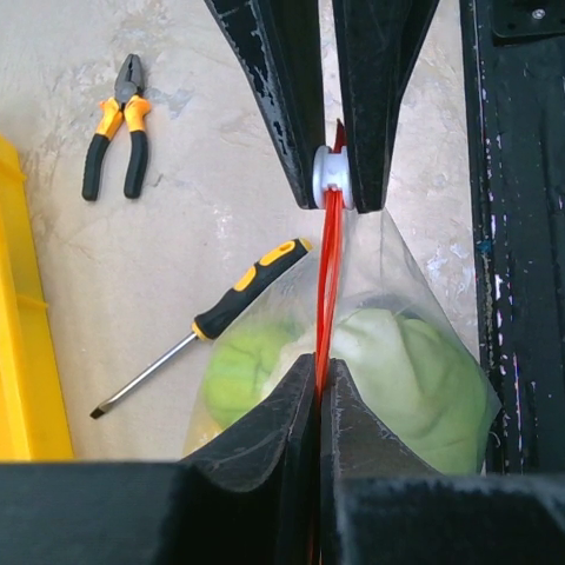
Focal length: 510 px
Input: left/right distance from the fingertips to the screwdriver @ (x=208, y=323)
Report lengths in centimeters.
Output: 9.2 cm left
Input: How far ahead of the fingertips, in the direction they point, is the screwdriver @ (x=208, y=323)? Report lengths in centimeters.
Output: around 13.9 cm
